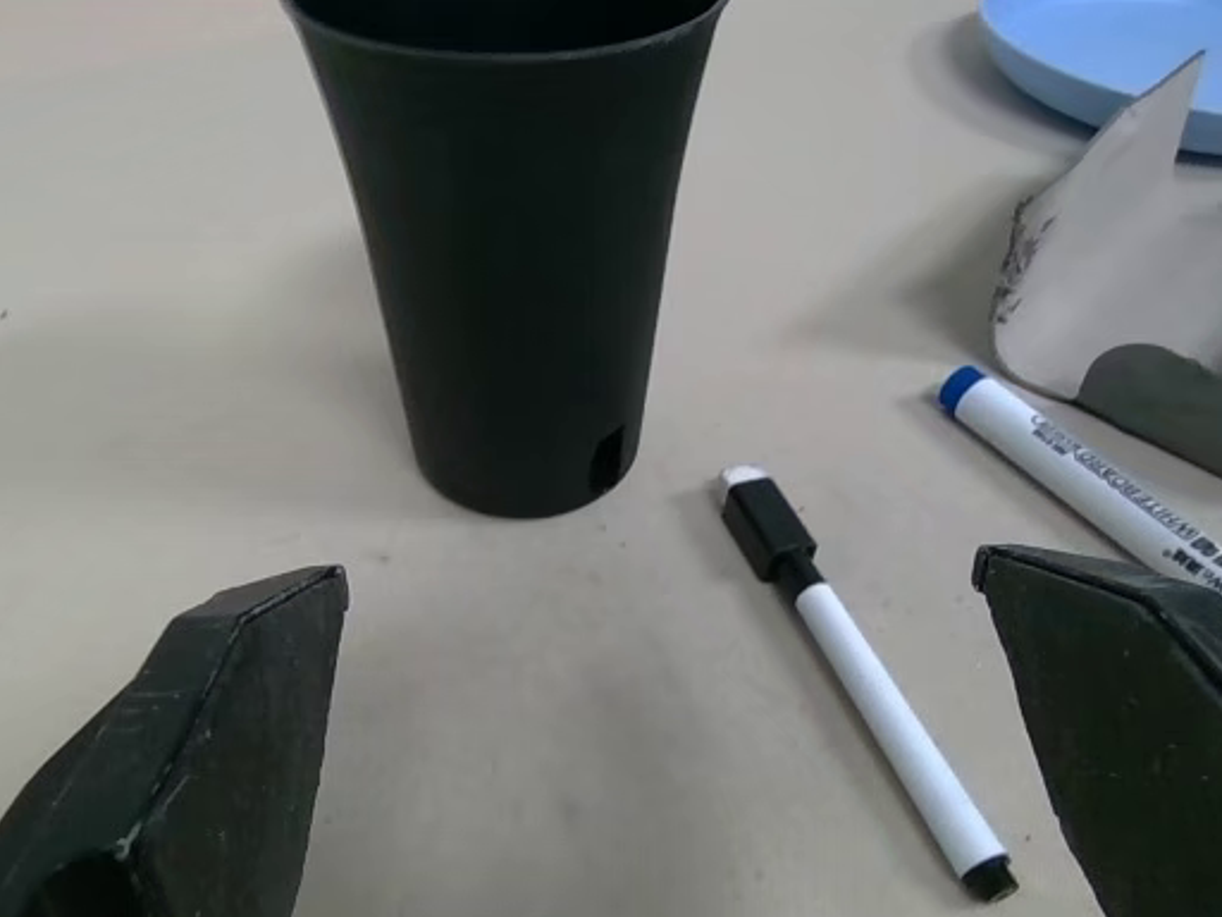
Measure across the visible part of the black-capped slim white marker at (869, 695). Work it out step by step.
Physical size ≈ 9.5 cm
Opposite edges: (729, 469), (996, 898)
Size in pixels = √((996 − 729)² + (898 − 469)²) = 505 px
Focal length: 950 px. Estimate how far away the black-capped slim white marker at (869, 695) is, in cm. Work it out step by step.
Depth = focal length × physical size / size in pixels = 950 × 9.5 / 505 = 17.9 cm
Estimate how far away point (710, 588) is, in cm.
19.4
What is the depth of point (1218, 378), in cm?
20.8
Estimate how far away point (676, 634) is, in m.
0.186
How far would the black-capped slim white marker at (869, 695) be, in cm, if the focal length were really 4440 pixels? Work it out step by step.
Depth = focal length × physical size / size in pixels = 4440 × 9.5 / 505 = 83.5 cm
